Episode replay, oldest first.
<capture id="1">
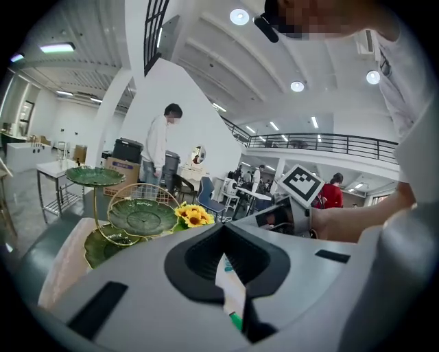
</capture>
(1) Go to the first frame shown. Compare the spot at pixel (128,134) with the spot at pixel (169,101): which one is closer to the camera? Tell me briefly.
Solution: the spot at pixel (128,134)
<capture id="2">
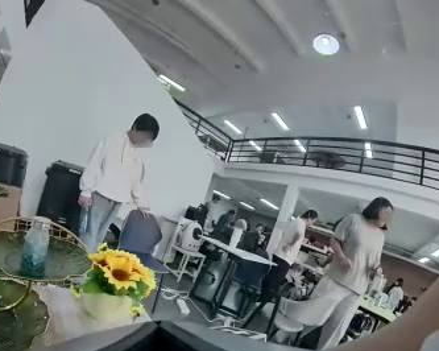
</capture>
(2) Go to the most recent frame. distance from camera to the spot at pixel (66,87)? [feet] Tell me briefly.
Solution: Somewhere near 7.3ft.
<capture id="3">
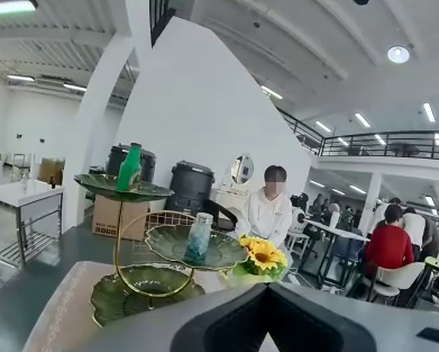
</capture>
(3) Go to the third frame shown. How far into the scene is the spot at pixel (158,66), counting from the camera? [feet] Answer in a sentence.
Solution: I'd say 9.0ft.
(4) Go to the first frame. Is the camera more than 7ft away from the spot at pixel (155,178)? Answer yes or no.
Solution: No
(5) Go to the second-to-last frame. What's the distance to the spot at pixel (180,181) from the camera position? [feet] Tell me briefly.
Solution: About 12.1ft from the camera.
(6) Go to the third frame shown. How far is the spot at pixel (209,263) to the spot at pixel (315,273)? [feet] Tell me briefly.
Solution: Somewhere around 7.6ft.
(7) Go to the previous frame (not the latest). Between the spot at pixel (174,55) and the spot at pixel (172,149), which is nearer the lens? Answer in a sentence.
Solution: That's the spot at pixel (172,149).
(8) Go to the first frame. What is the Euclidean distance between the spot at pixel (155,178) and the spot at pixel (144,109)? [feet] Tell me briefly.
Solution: 7.2ft or so.
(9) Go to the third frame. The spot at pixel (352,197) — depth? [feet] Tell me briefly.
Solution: Close to 22.3ft.
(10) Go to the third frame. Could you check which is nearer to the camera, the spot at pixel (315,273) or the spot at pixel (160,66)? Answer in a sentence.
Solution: The spot at pixel (315,273) is in front.
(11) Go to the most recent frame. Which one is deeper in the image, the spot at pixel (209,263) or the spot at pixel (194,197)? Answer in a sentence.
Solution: The spot at pixel (194,197) sits farther back.
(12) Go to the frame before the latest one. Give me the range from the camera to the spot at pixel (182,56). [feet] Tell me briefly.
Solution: 22.3ft.
